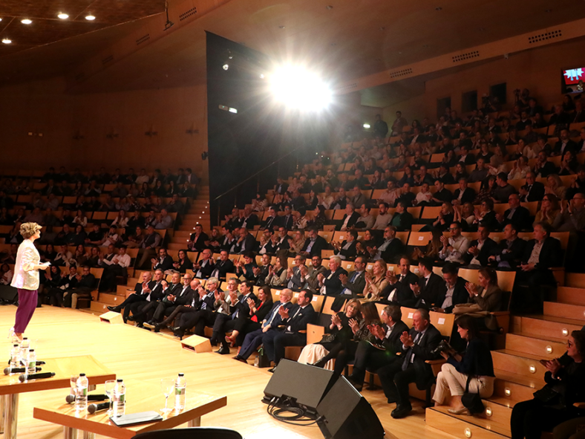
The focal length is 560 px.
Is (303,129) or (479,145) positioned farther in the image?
(303,129)

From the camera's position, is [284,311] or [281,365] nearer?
[281,365]

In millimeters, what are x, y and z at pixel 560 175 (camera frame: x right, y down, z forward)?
(3166, -519, 6403)

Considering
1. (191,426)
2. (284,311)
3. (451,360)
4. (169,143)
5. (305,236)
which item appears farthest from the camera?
(169,143)

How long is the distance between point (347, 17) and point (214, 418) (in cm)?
667

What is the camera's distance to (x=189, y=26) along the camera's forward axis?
9.43m

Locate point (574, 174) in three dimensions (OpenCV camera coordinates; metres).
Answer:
(3.23, -0.52, 6.20)

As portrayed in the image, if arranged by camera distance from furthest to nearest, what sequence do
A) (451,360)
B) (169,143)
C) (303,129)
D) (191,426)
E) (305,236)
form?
(169,143) > (303,129) > (305,236) > (451,360) > (191,426)

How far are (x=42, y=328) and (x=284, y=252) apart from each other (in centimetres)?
329

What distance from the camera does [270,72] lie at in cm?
1076

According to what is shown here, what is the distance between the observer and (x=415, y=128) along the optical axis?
34.0 feet

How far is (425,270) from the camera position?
17.4 ft

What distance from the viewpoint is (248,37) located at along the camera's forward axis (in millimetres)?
9633

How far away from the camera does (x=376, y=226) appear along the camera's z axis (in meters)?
7.45

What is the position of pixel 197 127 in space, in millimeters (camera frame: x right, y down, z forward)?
(-2308, -2240, 13736)

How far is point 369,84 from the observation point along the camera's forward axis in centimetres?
1202

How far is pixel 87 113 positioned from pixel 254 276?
945 centimetres

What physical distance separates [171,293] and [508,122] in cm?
584

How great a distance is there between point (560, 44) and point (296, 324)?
7612 mm

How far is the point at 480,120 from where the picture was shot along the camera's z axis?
9363mm

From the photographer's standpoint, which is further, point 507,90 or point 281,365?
point 507,90

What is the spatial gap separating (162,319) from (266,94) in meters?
4.89

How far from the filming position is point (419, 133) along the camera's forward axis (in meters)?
10.2
